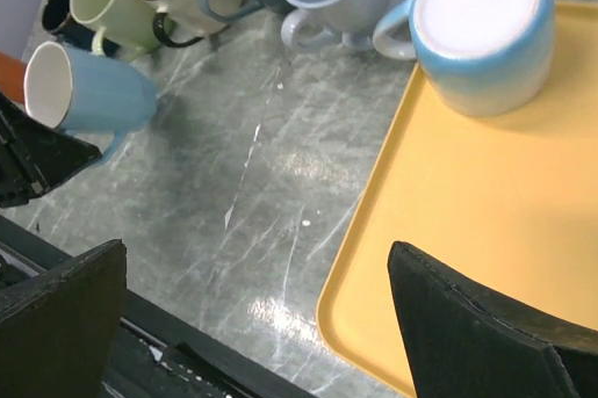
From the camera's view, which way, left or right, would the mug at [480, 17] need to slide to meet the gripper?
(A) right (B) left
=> (B)
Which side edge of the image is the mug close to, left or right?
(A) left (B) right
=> (B)
